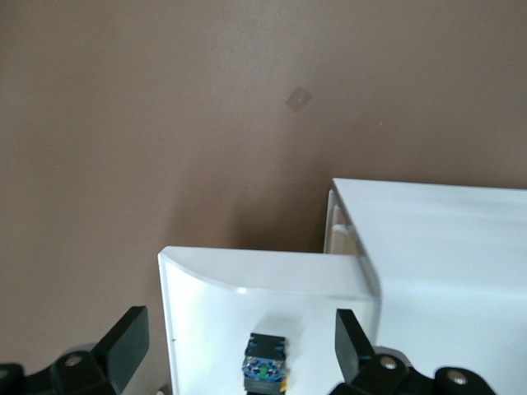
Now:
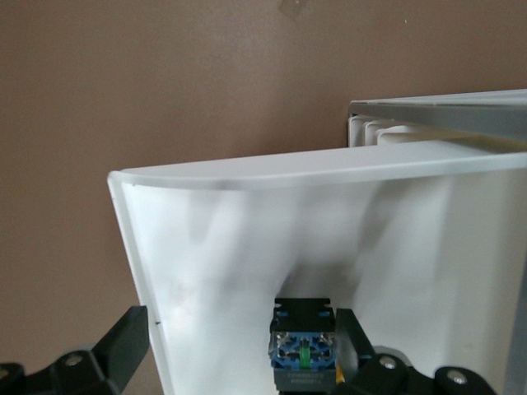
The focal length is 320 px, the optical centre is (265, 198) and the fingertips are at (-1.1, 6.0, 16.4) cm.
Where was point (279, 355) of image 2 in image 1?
[248, 369]
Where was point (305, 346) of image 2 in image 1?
[264, 367]
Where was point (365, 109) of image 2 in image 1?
[337, 196]
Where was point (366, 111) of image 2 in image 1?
[337, 198]
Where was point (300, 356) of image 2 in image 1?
[260, 372]
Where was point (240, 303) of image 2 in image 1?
[228, 332]
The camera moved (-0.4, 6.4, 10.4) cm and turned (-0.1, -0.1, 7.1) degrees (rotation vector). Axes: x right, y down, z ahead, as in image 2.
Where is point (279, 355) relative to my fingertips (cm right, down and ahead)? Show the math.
Same point in image 1: (248, 369)
Lens distortion: small, but there's too little parallax to triangulate reliably
Depth ~ 16.3 cm
Right of the camera = (x - centre x) * depth / focal length = (279 - 265) * 16.3 / 320 = 0.7 cm
Down from the camera = (y - centre y) * depth / focal length = (355 - 198) * 16.3 / 320 = 8.0 cm
From the fingertips = (right, down, depth) - fingertips = (0.7, 8.0, 16.3) - (-1.1, 6.0, 16.4) = (1.8, 2.0, -0.1) cm
Between the fingers? no
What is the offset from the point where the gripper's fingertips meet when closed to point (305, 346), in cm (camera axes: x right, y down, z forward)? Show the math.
Same point in image 1: (264, 367)
Lens distortion: small
Corrected for the turn = (264, 367) rotated by (0.1, 0.1, -7.1) degrees = (285, 365)
Disparity in x = 285 - 305 = -20 px
Pixels from centre = 285 - 265 = 20 px
Depth = (focal length * move right - pixels from centre * move ahead) / disparity = (320 * (-0.4) - 20 * 10.4) / (-20) = (-128 - 208) / (-20) = -336 / (-20) = 16.8 cm
Right of the camera = (x - centre x) * depth / focal length = (305 - 265) * 16.8 / 320 = 2.1 cm
Down from the camera = (y - centre y) * depth / focal length = (346 - 198) * 16.8 / 320 = 7.8 cm
From the fingertips = (right, down, depth) - fingertips = (2.1, 7.8, 16.8) - (-1.1, 6.0, 16.4) = (3.2, 1.8, 0.4) cm
Between the fingers? no
